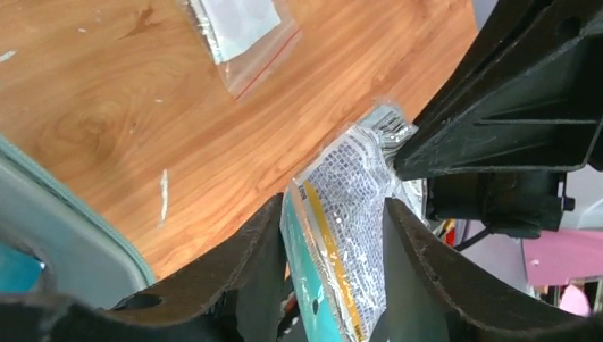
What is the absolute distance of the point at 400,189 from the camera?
0.193m

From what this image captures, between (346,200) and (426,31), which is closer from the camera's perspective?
(346,200)

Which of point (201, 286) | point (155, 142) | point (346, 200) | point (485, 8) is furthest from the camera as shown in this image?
point (485, 8)

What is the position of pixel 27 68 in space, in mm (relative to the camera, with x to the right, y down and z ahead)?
(-125, -47, 231)

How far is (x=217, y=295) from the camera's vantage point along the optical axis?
0.255ft

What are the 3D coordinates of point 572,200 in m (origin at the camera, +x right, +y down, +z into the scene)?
(0.248, 0.027, 0.430)

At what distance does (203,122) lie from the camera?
30.9 centimetres

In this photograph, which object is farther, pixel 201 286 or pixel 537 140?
pixel 537 140

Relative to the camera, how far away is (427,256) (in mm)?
95

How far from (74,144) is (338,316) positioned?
0.546 feet

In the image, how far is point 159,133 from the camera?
286 mm

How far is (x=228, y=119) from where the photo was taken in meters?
0.325

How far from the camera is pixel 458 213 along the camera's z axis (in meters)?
0.521

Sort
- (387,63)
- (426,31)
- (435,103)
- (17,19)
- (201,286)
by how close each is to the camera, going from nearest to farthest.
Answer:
1. (201,286)
2. (435,103)
3. (17,19)
4. (387,63)
5. (426,31)

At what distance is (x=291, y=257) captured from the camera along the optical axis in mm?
140

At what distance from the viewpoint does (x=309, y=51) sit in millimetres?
387

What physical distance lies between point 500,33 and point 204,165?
195mm

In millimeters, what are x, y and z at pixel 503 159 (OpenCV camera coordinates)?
(84, -5, 197)

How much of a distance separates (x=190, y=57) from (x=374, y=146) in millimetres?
164

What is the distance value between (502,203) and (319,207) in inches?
14.26

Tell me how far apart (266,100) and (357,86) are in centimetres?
11.9

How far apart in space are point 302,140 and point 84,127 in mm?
170

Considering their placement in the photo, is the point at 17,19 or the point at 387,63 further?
the point at 387,63
